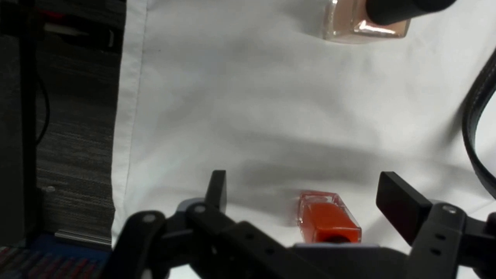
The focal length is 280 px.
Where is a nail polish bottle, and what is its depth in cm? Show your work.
Pixel: (328, 223)
Endpoints: (298, 216), (352, 216)
Apparent span = 352 - 298 = 54 px
Physical span ≈ 3.4 cm
Depth = focal length * physical span / apparent span = 280 * 3.4 / 54 = 17.6 cm
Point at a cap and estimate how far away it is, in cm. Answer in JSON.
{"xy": [388, 12], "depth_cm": 10.8}
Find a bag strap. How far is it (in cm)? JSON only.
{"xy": [483, 89], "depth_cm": 17.2}
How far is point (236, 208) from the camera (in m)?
0.194
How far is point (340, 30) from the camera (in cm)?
14.0
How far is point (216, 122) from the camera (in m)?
0.177
